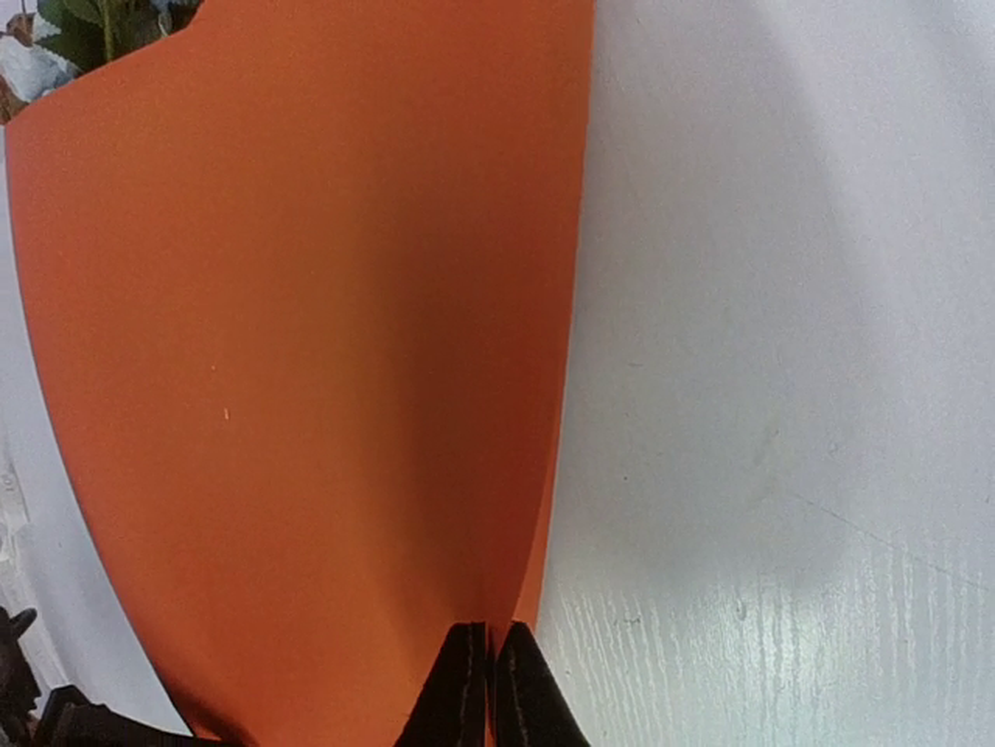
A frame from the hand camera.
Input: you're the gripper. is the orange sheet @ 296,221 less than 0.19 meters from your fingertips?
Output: yes
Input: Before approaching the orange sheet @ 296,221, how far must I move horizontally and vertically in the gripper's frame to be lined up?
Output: 0.056 meters to the left, then 0.063 meters up
